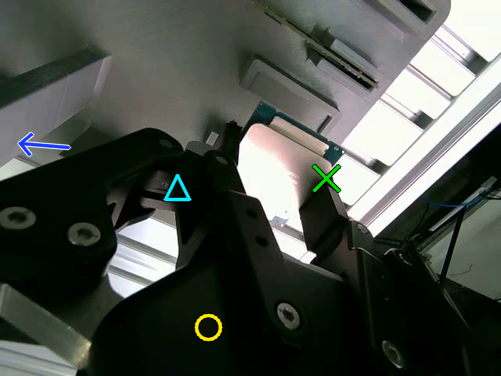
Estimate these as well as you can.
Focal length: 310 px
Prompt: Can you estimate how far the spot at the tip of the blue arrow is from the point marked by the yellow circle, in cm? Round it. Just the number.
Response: 11

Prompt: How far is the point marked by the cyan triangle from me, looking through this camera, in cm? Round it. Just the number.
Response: 11

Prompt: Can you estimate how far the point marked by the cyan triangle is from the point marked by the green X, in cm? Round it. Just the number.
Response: 7

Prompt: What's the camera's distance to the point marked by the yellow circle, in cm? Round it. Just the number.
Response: 6

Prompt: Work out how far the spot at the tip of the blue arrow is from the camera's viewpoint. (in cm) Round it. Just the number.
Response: 12

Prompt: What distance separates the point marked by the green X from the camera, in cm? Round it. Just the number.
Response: 15

